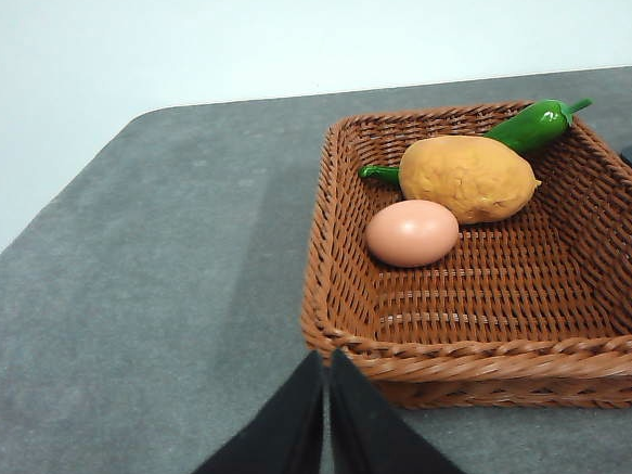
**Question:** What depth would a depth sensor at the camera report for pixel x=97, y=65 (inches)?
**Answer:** 27.0 inches

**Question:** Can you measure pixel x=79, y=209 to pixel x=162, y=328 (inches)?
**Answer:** 8.4 inches

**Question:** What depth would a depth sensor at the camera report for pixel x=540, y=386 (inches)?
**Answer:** 8.6 inches

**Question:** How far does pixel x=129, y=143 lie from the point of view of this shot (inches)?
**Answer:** 24.6 inches

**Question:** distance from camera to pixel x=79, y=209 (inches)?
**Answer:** 18.4 inches

